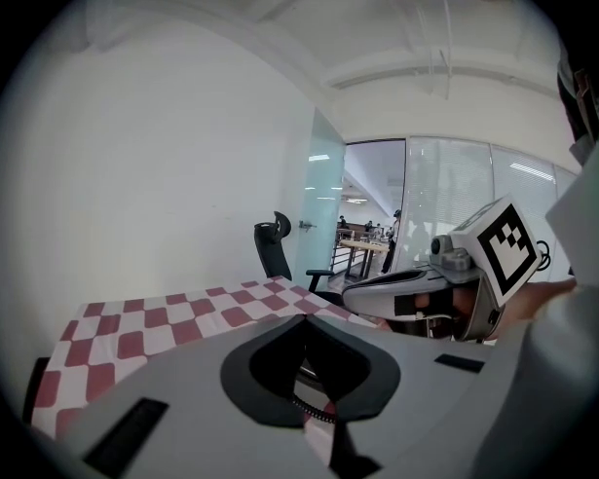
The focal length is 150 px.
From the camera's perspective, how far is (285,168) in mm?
1327

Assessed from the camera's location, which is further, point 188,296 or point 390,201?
point 390,201

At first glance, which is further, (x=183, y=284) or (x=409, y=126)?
(x=409, y=126)

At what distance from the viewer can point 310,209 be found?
1608 millimetres

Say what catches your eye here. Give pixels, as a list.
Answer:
- coiled cord (305, 407)

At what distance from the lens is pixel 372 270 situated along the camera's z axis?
3.123 m

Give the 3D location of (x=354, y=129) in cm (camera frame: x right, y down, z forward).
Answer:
(80.5, -165.2, 184.2)

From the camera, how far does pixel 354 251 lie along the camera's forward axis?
2931 mm

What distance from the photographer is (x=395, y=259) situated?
5.467 ft

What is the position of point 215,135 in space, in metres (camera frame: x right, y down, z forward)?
(-0.570, -0.706, 0.810)

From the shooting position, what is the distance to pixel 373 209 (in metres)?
3.129

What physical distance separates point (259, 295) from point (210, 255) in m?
0.681

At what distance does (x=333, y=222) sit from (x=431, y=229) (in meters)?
1.291

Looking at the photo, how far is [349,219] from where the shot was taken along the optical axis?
3.482 metres

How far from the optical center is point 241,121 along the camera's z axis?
0.902 m

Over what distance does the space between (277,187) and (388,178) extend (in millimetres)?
2256

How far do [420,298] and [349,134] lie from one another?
2.512m

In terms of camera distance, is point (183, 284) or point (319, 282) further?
point (319, 282)
